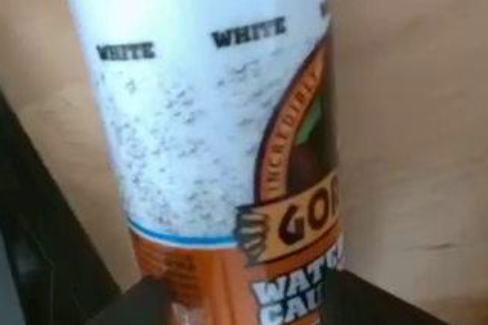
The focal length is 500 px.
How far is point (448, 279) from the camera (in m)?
0.14
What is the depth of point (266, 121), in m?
0.10
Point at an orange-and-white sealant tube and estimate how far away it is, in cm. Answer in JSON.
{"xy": [229, 207], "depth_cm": 10.2}
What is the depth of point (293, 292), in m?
0.11
